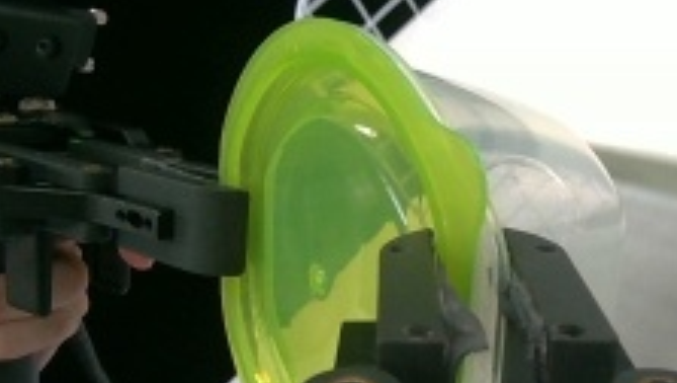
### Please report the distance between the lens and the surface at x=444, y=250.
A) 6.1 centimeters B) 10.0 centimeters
B) 10.0 centimeters

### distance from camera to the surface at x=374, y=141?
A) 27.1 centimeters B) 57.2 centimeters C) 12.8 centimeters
C) 12.8 centimeters

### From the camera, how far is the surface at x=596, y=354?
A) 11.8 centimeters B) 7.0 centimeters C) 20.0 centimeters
B) 7.0 centimeters

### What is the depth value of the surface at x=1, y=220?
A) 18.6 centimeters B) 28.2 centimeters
A) 18.6 centimeters

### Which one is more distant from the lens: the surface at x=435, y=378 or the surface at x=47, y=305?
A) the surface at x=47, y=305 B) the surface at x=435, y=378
A) the surface at x=47, y=305

